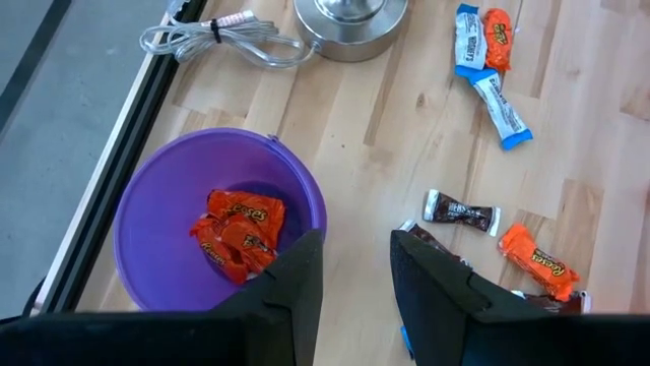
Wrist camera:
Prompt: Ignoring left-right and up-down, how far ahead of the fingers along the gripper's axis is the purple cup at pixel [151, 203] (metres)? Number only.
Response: 0.140

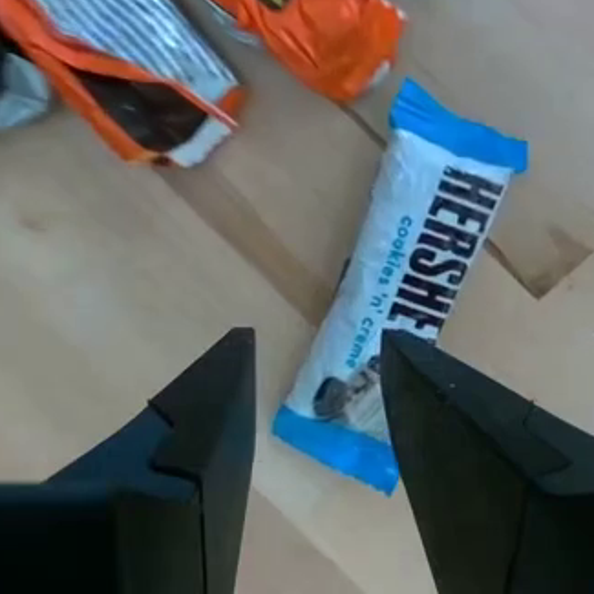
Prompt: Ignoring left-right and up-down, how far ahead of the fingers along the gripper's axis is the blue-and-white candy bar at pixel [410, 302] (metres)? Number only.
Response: 0.028

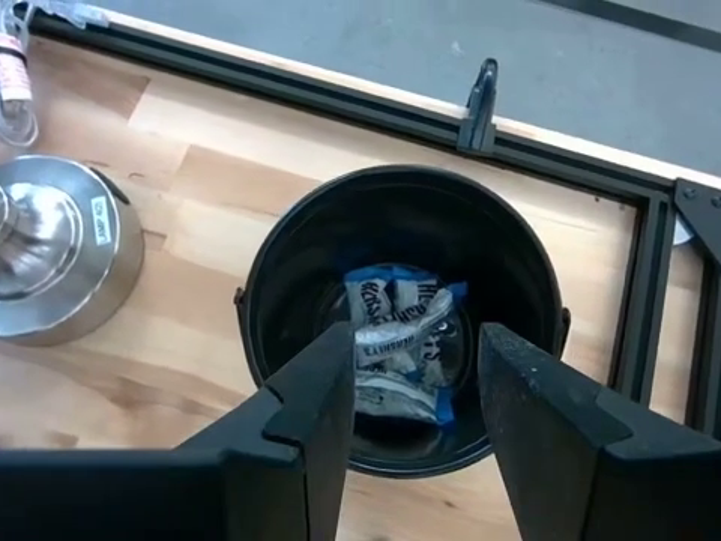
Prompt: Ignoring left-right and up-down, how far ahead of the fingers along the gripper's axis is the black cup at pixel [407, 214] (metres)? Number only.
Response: 0.180

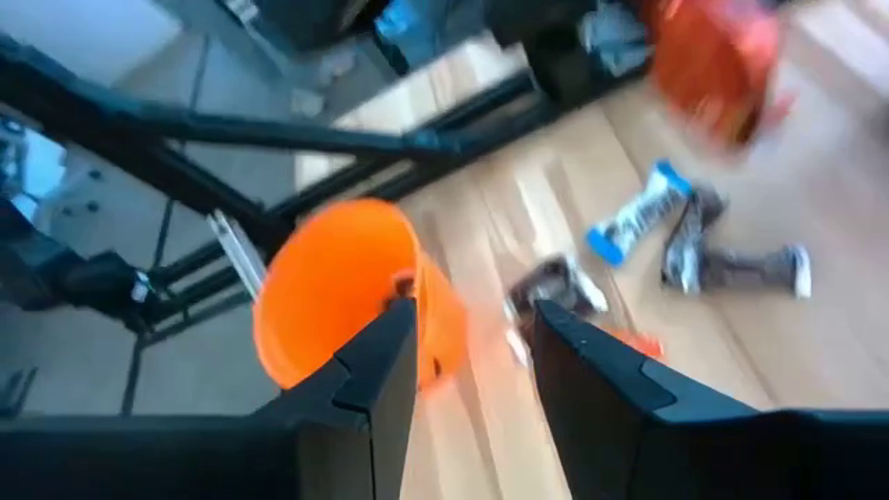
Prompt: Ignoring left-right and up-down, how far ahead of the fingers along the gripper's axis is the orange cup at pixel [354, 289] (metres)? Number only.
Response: 0.274

